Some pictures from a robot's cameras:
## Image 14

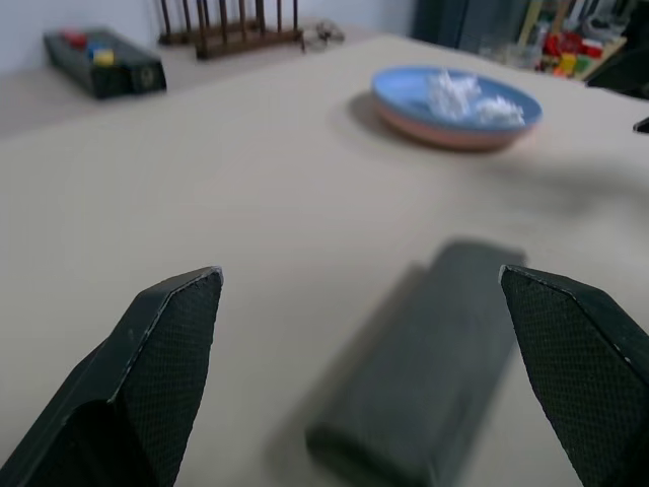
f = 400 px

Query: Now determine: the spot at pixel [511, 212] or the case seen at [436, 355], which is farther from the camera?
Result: spot at pixel [511, 212]
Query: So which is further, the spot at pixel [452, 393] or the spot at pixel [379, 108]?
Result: spot at pixel [379, 108]
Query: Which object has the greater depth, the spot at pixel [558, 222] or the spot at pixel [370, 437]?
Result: spot at pixel [558, 222]
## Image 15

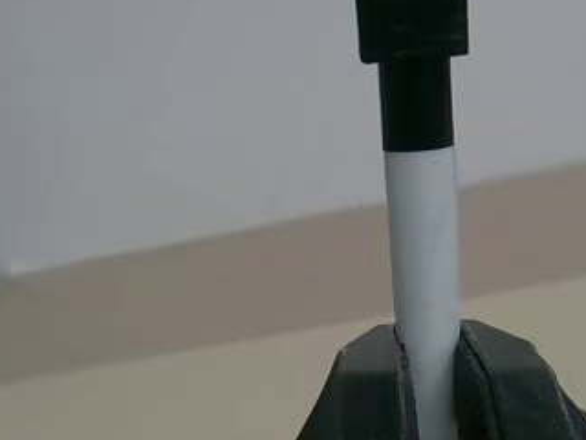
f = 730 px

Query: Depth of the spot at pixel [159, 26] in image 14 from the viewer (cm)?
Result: 64.1
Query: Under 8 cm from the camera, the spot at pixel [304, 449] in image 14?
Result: Nope.
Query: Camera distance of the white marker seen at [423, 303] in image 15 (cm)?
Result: 8.9
